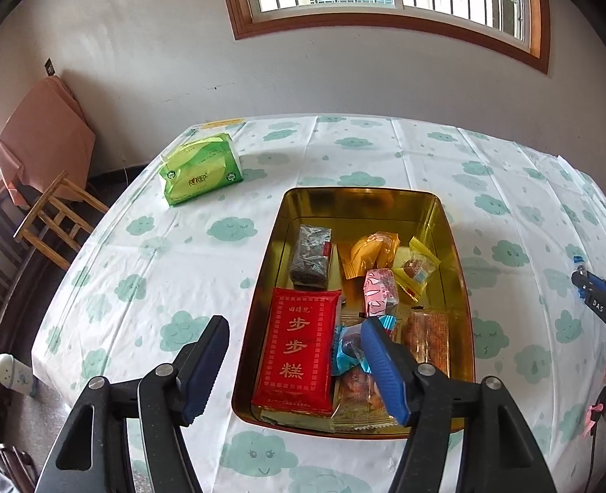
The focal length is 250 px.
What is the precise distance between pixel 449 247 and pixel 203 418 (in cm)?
28.2

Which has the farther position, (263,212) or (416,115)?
(416,115)

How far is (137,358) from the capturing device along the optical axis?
8.52 inches

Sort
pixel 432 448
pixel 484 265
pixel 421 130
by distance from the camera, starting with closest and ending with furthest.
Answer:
pixel 432 448 < pixel 484 265 < pixel 421 130

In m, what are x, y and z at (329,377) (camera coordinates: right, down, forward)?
(0.020, 0.098, 0.170)

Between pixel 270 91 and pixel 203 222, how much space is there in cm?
106.1

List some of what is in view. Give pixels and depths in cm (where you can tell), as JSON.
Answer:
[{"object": "orange-wrapped cake", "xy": [371, 250], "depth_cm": 22.7}, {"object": "pink sweet", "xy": [381, 293], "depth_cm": 19.1}, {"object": "gold-lined tin", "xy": [454, 240]}, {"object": "cloud-print tablecloth", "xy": [142, 280], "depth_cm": 28.5}, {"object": "green tissue pack", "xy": [201, 169], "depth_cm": 35.5}, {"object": "wooden chair", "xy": [57, 216]}]

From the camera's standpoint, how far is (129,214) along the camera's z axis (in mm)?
391

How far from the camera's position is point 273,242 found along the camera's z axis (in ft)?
0.78

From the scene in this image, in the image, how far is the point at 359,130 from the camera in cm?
46.3

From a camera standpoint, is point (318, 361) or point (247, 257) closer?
point (318, 361)

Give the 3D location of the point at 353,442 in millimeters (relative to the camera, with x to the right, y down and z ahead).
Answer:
(43, 159, 154)

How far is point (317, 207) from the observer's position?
0.29 m

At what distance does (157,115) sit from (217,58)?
613mm

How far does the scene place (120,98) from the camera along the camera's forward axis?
1.18m

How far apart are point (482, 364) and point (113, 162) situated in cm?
252.3

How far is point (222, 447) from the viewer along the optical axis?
15.8 centimetres

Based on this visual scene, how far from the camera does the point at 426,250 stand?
9.58 inches
